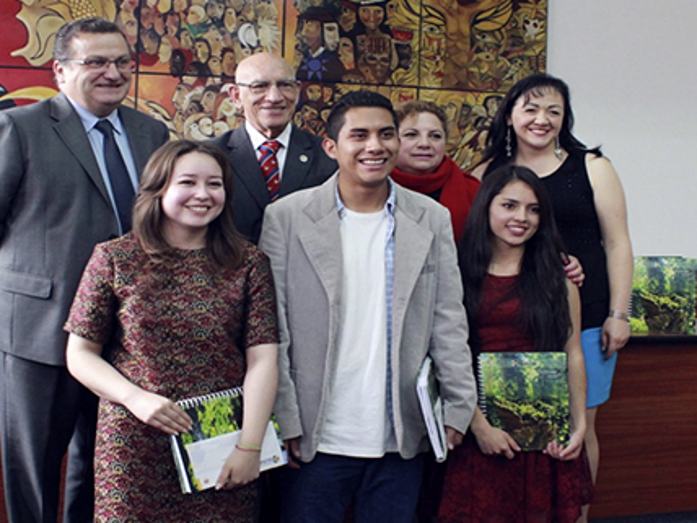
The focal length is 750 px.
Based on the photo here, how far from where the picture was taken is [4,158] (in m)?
1.85

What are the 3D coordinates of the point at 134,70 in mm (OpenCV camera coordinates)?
(-1134, -1009, 3962)

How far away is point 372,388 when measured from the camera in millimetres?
1806

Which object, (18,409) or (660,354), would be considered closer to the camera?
(18,409)

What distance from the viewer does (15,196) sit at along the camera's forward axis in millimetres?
1899

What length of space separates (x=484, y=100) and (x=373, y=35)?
2.46 feet

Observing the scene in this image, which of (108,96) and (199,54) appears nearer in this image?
(108,96)

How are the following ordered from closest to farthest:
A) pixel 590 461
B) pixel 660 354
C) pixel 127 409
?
1. pixel 127 409
2. pixel 590 461
3. pixel 660 354

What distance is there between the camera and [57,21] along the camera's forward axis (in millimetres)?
3859

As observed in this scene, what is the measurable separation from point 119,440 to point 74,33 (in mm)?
1074

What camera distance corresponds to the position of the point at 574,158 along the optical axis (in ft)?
7.95

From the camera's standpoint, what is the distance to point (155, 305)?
5.38 ft

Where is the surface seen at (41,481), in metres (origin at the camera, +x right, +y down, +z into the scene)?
(-0.78, 0.56, 1.89)

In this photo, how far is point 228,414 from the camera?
166cm

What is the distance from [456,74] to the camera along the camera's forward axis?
4.37 metres

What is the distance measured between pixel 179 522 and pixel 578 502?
1103mm

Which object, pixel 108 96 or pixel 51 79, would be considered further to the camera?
pixel 51 79

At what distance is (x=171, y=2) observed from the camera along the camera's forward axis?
13.0 ft

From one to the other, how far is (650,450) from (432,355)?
4.81 feet

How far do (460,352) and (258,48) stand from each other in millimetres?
2700

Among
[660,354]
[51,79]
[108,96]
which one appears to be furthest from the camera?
[51,79]

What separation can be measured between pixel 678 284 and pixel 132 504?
215cm

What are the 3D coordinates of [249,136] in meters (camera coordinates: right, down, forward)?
(-0.31, -0.39, 2.34)
